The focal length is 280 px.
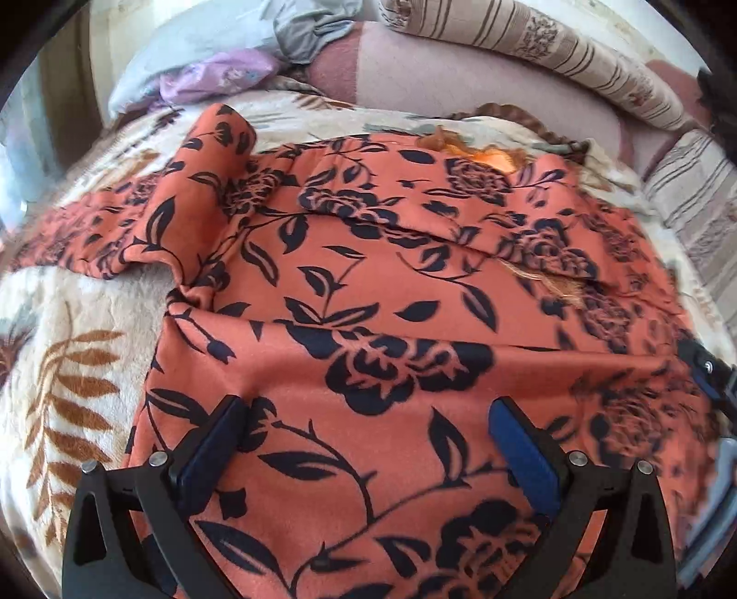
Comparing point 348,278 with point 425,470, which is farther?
point 348,278

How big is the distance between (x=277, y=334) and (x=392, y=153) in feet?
0.647

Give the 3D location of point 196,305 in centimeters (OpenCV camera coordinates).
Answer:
(-8.1, -0.5, 11.7)

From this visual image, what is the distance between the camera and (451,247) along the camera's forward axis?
0.170 metres

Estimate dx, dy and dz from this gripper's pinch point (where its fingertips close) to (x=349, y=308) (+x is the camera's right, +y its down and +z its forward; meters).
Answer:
(-0.008, -0.039, 0.005)

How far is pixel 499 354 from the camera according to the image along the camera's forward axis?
0.103 meters

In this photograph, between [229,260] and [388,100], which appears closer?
[229,260]

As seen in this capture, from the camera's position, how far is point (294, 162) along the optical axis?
8.56 inches

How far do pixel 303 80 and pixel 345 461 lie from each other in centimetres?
58.3

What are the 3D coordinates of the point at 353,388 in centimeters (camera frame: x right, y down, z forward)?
(-0.5, 2.7, 10.3)

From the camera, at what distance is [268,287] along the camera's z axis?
13.8cm

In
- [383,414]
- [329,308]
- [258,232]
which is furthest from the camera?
[258,232]

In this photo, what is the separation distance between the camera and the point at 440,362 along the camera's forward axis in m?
0.100

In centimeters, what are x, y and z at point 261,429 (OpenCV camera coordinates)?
(-3.9, 4.1, 9.3)

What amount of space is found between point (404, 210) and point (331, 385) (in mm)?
126

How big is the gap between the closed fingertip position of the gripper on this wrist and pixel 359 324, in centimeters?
3.1

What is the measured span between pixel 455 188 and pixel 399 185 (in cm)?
4.8

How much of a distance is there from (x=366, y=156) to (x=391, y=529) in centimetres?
24.9

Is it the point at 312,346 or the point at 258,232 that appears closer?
the point at 312,346

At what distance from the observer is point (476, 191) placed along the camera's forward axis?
20.4cm

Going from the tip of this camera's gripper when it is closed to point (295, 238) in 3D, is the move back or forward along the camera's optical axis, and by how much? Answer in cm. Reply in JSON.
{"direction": "forward", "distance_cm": 3.1}

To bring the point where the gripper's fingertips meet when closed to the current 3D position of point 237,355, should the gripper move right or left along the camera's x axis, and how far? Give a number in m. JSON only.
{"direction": "left", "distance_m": 0.051}

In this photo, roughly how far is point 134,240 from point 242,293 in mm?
66

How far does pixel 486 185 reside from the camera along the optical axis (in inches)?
8.30

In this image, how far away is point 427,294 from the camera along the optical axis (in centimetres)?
14.5

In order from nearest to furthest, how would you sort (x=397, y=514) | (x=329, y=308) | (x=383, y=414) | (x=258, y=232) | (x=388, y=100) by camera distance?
(x=397, y=514), (x=383, y=414), (x=329, y=308), (x=258, y=232), (x=388, y=100)

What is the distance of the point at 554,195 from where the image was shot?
0.181 metres
